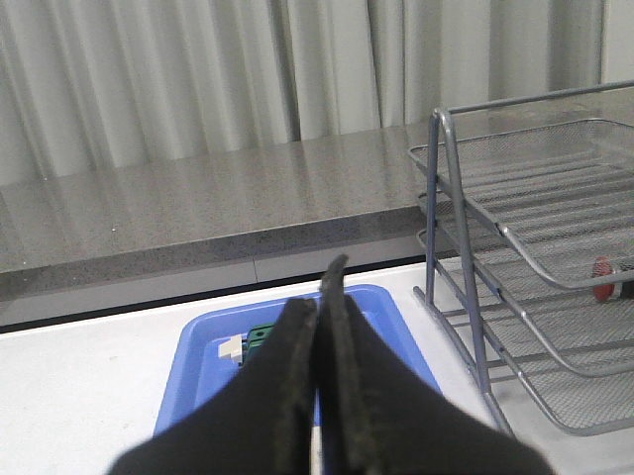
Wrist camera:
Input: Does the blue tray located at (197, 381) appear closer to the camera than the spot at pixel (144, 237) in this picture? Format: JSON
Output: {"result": true}
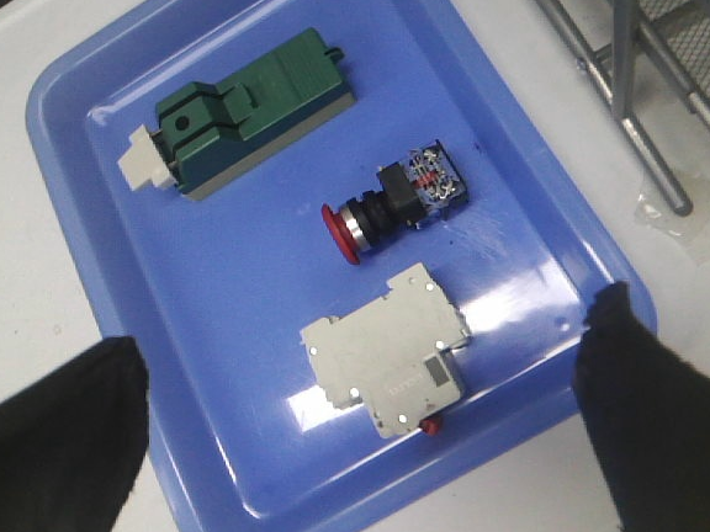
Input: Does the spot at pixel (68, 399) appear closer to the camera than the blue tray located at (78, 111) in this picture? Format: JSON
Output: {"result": true}
